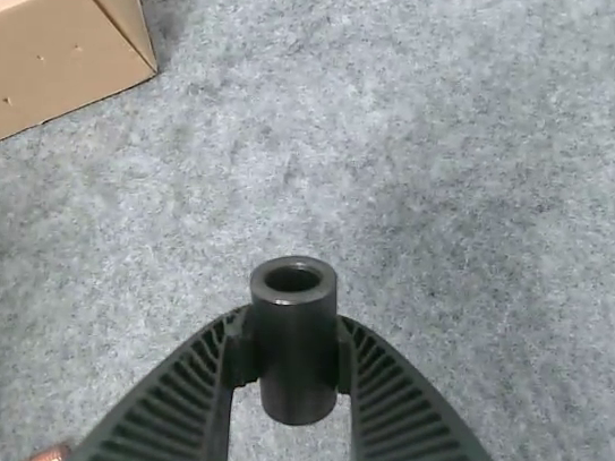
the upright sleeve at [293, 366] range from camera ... 11.9 centimeters
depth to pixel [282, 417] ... 12.8 centimeters
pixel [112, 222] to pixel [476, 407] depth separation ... 5.3 centimeters
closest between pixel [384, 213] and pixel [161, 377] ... Pixel [161, 377]
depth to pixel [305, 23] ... 26.0 centimeters
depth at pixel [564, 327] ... 19.6 centimeters
